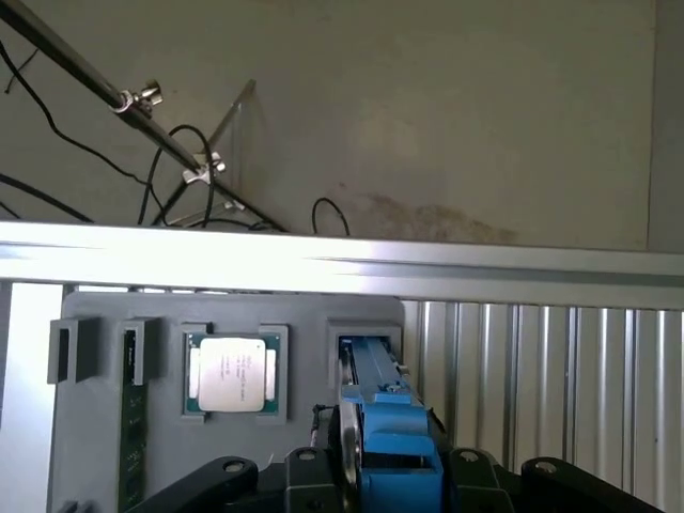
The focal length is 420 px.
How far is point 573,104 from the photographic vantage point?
3.874ft

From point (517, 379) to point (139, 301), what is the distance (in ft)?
0.792

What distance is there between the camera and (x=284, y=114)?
112.5 cm

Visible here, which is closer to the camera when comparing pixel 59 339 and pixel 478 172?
pixel 59 339

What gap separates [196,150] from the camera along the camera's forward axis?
1095 mm

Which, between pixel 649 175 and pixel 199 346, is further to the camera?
pixel 649 175

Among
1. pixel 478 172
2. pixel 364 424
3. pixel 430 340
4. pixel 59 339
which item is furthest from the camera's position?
pixel 478 172

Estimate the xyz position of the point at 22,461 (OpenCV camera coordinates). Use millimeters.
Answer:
(-191, 120, 250)

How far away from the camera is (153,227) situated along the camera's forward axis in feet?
0.858

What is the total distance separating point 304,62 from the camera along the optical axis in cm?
113.9

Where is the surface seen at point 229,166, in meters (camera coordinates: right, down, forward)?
(-0.294, -0.250, 1.104)

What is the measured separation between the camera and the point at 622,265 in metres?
0.277

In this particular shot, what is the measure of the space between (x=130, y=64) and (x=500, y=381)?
4.036 ft

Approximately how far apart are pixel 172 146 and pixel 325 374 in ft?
1.517

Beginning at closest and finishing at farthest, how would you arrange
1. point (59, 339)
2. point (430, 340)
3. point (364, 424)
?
point (364, 424)
point (59, 339)
point (430, 340)

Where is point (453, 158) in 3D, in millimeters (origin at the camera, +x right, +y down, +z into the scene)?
(308, -282, 1151)

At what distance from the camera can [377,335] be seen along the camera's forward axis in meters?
0.228

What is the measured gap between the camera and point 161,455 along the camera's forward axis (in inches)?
9.74

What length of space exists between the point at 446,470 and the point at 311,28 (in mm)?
1259

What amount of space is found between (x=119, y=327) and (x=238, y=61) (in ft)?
3.544

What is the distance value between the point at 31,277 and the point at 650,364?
399 millimetres

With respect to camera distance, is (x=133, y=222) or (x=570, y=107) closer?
(x=133, y=222)

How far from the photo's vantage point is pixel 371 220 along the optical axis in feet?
3.688
